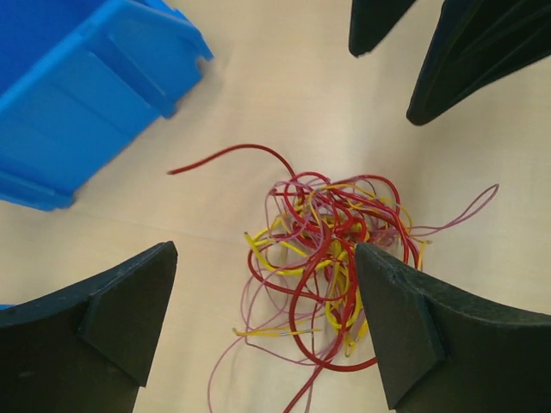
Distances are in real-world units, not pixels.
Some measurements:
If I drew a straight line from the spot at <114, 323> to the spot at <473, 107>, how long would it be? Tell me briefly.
It comes to 11.2 inches.

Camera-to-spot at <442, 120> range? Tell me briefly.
10.5 inches or so.

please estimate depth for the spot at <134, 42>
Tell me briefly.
Looks like 10.0 inches.

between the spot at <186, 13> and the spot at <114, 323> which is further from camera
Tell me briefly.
It would be the spot at <186, 13>.

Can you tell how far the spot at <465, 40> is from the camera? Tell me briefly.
Estimated at 5.0 inches.

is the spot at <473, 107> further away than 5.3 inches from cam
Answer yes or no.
yes

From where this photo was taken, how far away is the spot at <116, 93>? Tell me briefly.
Maybe 11.0 inches.

